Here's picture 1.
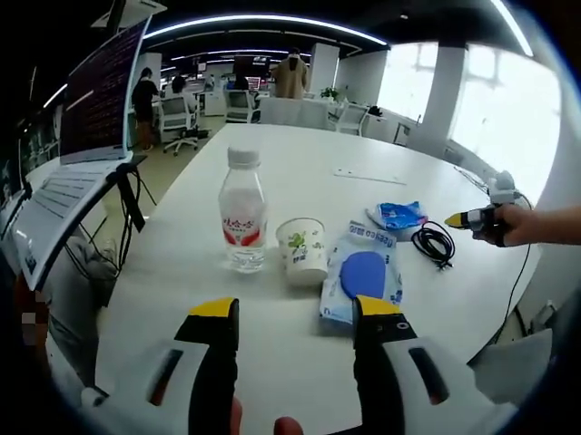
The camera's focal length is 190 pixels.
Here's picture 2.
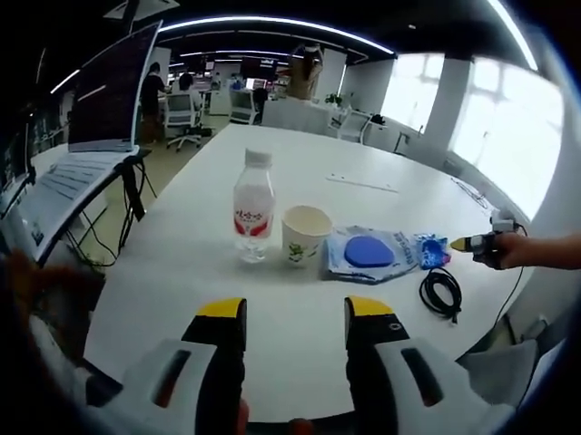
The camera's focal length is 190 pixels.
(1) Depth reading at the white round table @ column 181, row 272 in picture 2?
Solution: 246 mm
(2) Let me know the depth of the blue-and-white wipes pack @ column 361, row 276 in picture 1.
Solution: 263 mm
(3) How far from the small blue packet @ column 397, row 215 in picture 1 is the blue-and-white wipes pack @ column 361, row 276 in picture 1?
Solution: 188 mm
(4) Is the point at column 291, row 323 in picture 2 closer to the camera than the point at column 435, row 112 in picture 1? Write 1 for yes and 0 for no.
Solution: 1
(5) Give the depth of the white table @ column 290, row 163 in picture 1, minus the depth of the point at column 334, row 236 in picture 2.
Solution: 216 mm
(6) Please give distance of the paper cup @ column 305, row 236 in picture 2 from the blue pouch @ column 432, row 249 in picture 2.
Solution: 339 mm
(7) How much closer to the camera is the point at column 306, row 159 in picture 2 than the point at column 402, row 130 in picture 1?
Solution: 1963 mm
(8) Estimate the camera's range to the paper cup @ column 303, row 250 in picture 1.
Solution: 236 mm
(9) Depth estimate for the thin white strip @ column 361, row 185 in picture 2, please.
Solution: 604 mm
